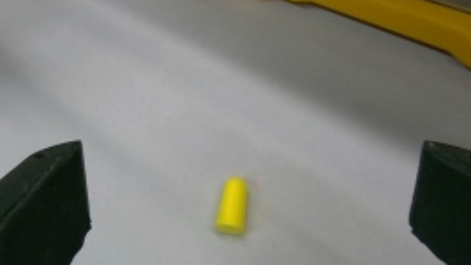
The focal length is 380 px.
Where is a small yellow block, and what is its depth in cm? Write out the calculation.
Location: (231, 212)
Edge pixels: (229, 234), (235, 177)
Span in pixels = sqrt((235 - 229)**2 + (234 - 177)**2) = 57 px
Real span ~ 2.4 cm
Distance = focal length * real span / span in pixels = 380 * 2.4 / 57 = 16.0 cm
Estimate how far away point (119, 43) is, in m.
0.243
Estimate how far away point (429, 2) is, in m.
0.179
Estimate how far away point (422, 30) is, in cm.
18.3
